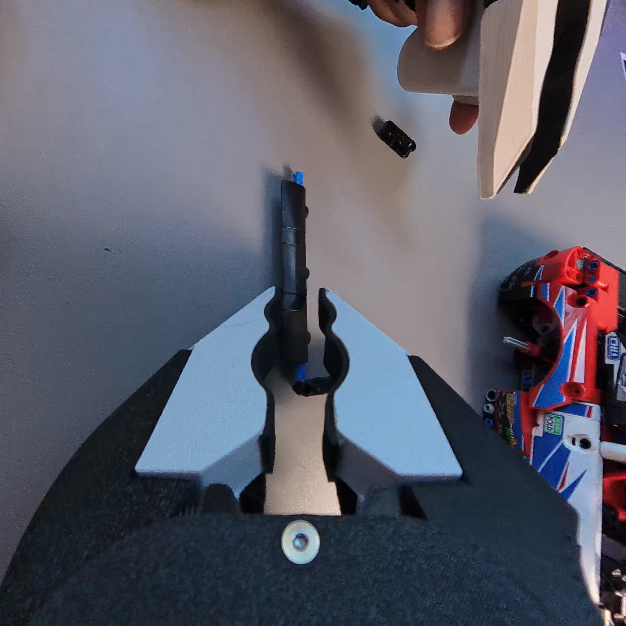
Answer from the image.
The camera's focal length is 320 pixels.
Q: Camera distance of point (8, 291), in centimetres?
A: 11.4
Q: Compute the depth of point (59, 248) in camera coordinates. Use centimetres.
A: 12.3
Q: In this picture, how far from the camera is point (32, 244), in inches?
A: 4.7
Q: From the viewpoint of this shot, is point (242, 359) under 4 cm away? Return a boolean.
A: False
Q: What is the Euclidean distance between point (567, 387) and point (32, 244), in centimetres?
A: 25.2
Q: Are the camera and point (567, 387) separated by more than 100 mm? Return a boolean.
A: True
